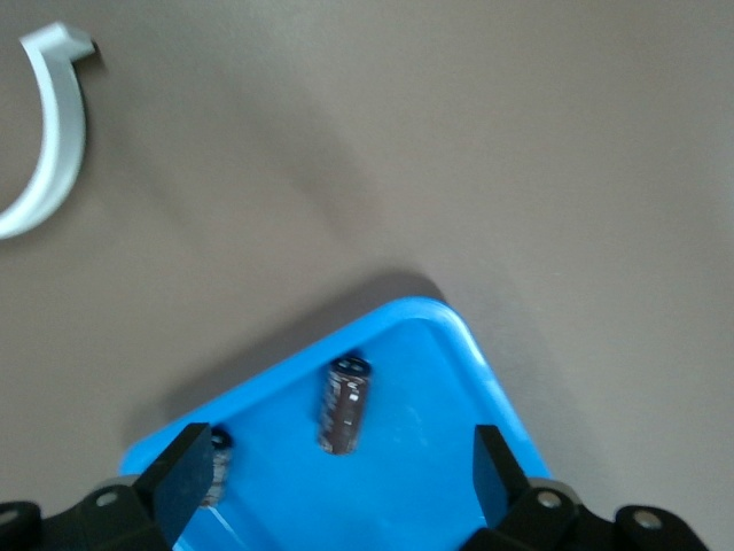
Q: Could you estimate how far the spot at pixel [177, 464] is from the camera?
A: 12.4 cm.
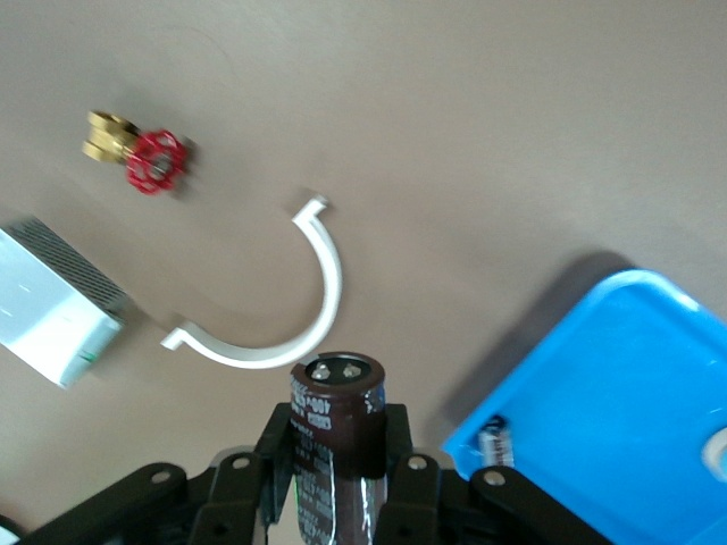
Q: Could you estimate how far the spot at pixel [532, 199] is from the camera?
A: 36.0 cm.
